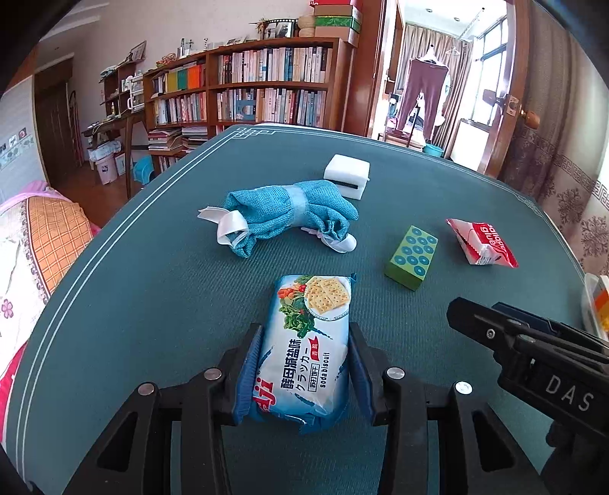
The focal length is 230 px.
**Does the gap between the lens and point (x=350, y=365) exceed 180 mm? Return a boolean.**
false

**For this image, determine the depth of point (x=213, y=141). Use mm.**
around 359 mm

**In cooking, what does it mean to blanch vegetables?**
Boil briefly, then cool in ice water

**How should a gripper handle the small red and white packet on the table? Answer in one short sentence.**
Grip it gently so the thin wrapper doesn't tear and the contents aren't crushed.

**Which lies at the greater depth: point (x=413, y=176) or the biscuit pack at (x=305, y=343)?**
point (x=413, y=176)

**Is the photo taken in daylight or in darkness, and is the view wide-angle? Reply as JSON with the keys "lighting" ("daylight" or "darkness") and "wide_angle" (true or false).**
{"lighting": "daylight", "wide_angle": true}

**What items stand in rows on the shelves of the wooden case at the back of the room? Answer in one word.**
Books

**Looking at this photo, what's the depth of point (x=159, y=251) in mm?**
around 173 mm

